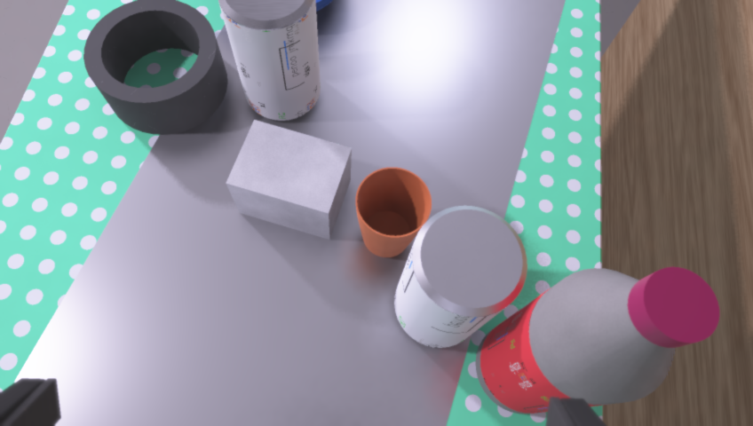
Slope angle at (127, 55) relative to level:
90 deg
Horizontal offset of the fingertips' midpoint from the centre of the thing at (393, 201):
14.9 cm
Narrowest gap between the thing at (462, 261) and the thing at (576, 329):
0.9 cm
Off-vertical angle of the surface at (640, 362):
26 deg
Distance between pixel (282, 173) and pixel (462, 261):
15.4 cm
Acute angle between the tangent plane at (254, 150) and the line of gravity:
90 deg
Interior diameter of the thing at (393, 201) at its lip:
5.0 cm
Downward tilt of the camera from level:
68 deg
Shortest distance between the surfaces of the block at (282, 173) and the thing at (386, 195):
1.6 cm
